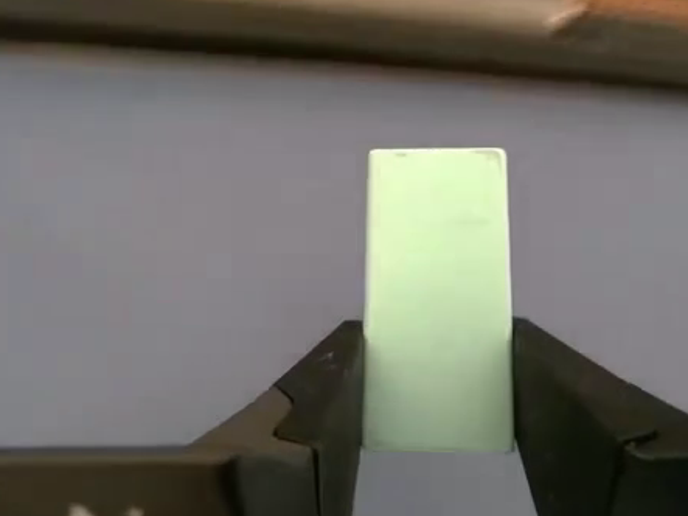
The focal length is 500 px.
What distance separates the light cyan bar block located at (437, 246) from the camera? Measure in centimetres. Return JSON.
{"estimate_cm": 10.0}

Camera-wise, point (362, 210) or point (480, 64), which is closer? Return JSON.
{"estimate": "point (362, 210)"}

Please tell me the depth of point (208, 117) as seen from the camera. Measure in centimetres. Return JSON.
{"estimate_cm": 19.3}

